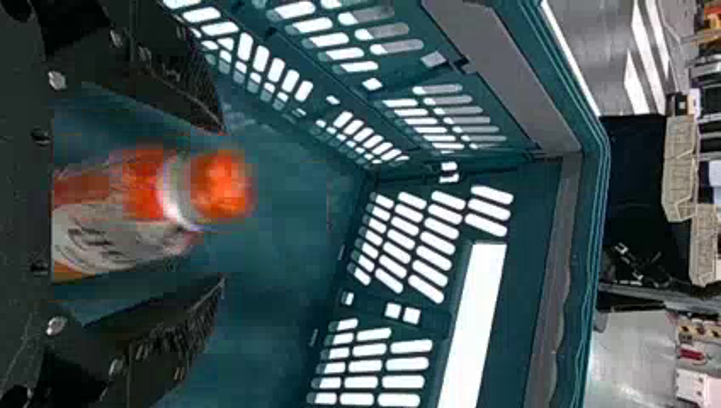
Query: What's the depth to pixel column 635, row 259 (cm)?
Result: 238.9 cm
Query: For this image, is pixel column 466, row 84 less than 10 cm away from the camera?
Result: Nope
Query: Find the depth of pixel column 499, row 150. Answer in cm.
Result: 29.4 cm
Query: Quick one: pixel column 402, row 366 nearer the lens than pixel column 337, row 342?
Result: Yep
Query: How much distance separates the camera from pixel column 266, row 186 (cm)?
Result: 35.4 cm
Query: Range to pixel column 621, row 306 (cm)?
Result: 229.6 cm
